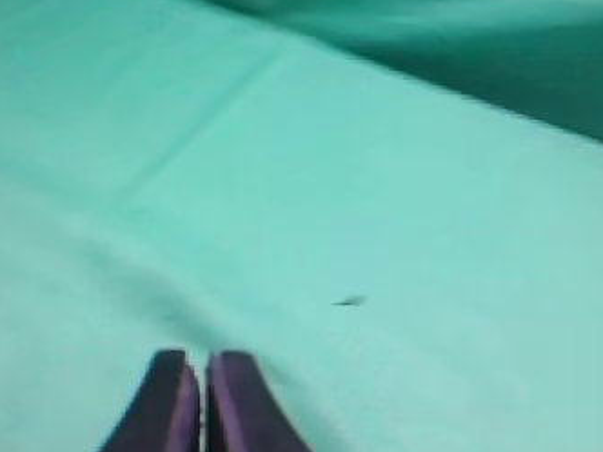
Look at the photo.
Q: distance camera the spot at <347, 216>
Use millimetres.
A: Somewhere near 586 millimetres.
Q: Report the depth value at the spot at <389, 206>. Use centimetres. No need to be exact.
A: 60 centimetres from the camera.
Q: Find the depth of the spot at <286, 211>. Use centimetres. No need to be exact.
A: Its depth is about 58 centimetres.
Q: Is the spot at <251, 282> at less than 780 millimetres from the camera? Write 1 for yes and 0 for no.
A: 1
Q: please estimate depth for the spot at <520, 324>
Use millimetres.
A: Its depth is about 532 millimetres.
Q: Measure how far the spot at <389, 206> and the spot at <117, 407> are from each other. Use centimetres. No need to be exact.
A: The distance is about 24 centimetres.
